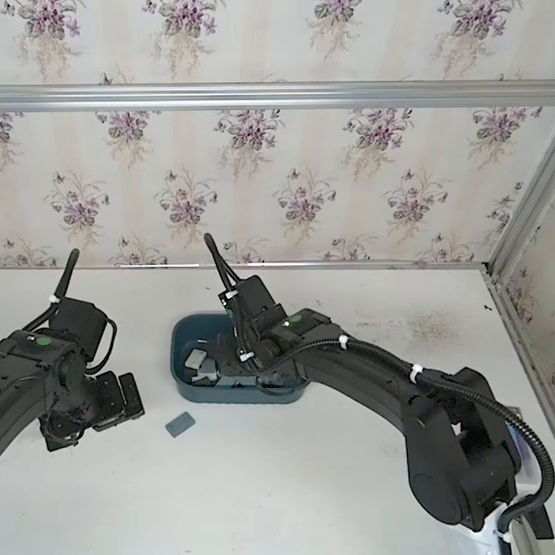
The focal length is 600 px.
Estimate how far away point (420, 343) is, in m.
1.105
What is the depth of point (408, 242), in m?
1.234
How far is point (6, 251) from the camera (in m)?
1.219
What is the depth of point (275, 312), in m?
0.782
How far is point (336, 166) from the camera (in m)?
1.104
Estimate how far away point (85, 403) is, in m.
0.729
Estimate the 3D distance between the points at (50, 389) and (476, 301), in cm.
91.3
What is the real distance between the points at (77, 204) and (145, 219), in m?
0.134
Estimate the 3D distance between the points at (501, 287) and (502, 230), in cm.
13.1
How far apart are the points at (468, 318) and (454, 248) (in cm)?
18.2
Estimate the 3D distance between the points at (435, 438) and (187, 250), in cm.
77.3
